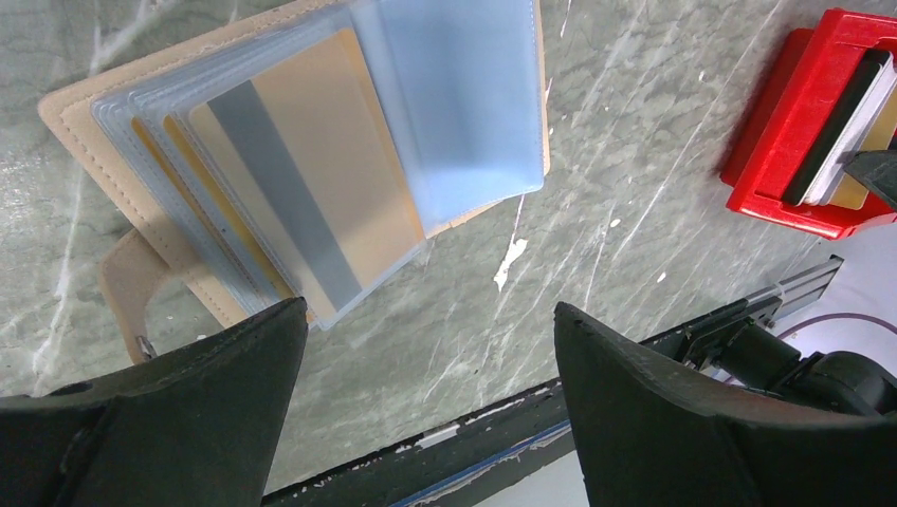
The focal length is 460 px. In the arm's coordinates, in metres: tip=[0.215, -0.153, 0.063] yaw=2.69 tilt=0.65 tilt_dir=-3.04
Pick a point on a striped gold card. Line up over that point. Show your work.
Striped gold card: pixel (316, 180)
Spot straight below the gripper: (379, 258)
Gap right in the image ≈ -0.021 m
Gap up in the image ≈ 0.038 m
Image right, in the arm's axes = (cos(yaw), sin(yaw)) = (cos(2.69), sin(2.69)) = (-0.900, 0.436)
Image up, in the arm's axes = (-sin(yaw), cos(yaw)) = (-0.436, -0.900)
Move = gap right * image right + gap up * image up = -0.021 * (-0.900, 0.436) + 0.038 * (-0.436, -0.900) = (0.002, -0.043) m
New position = tip + move = (0.215, -0.153) + (0.002, -0.043) = (0.217, -0.196) m
Distance to move = sqrt(0.002^2 + (-0.043)^2) = 0.043 m
Already lined up (within 0.02 m)? 0.043 >= 0.02, so no
